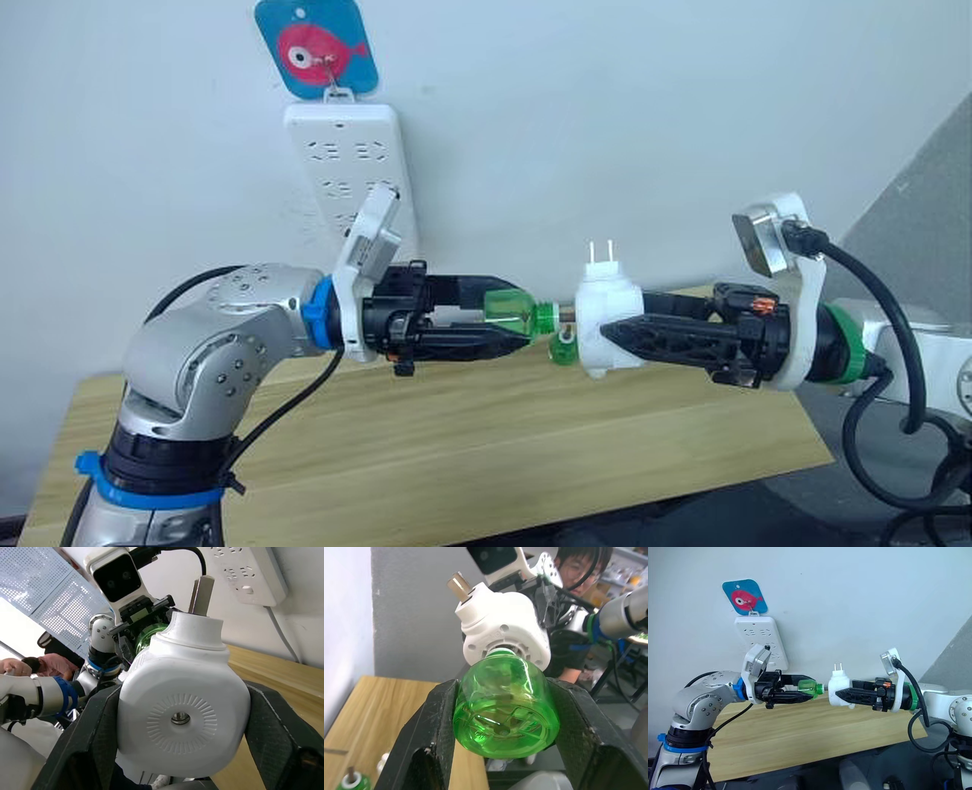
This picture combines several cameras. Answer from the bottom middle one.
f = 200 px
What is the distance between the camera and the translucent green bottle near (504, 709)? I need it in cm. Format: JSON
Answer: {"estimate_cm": 7.8}
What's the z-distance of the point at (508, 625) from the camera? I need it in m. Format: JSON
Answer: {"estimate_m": 0.127}
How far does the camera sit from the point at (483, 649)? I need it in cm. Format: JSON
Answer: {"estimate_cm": 13.5}
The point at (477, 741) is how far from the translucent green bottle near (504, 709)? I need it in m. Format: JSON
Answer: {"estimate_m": 0.022}
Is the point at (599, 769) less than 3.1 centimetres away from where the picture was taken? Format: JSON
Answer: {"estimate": false}
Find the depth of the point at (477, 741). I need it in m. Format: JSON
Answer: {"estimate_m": 0.089}
